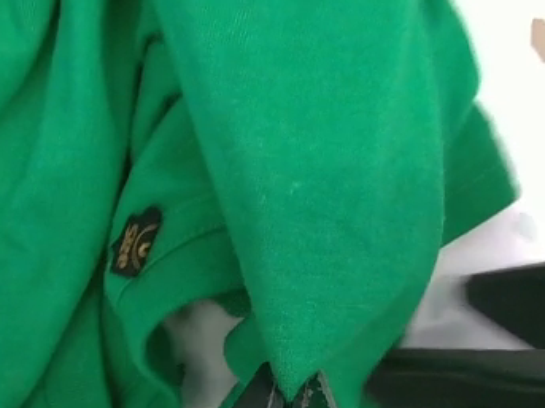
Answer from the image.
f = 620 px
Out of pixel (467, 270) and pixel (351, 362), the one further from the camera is pixel (467, 270).
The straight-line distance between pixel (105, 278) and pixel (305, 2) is 9.1 cm.
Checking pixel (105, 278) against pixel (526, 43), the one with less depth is pixel (105, 278).
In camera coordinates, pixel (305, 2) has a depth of 15.7 cm.
